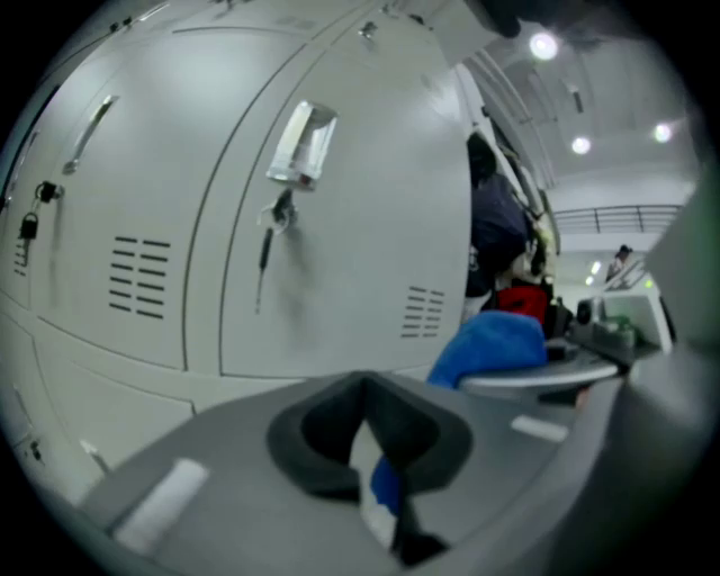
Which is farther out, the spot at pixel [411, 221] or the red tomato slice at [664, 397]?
I don't see any red tomato slice in this image.
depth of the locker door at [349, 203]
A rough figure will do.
15 centimetres
